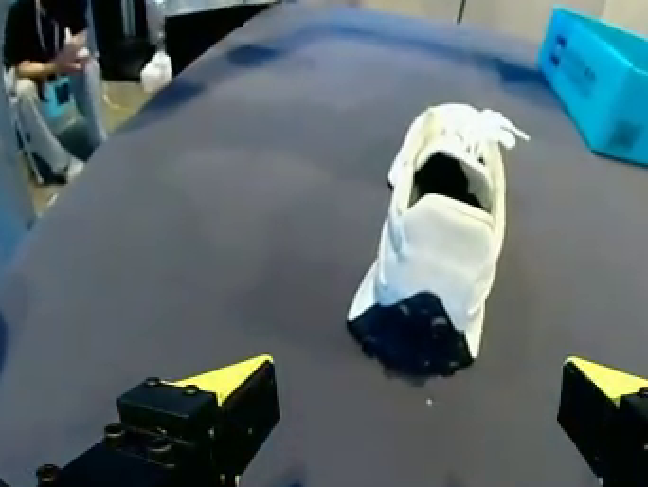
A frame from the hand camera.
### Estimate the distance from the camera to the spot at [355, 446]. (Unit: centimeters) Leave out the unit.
22

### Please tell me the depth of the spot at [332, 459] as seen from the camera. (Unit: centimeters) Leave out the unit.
21

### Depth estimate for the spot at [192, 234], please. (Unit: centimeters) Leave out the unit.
34

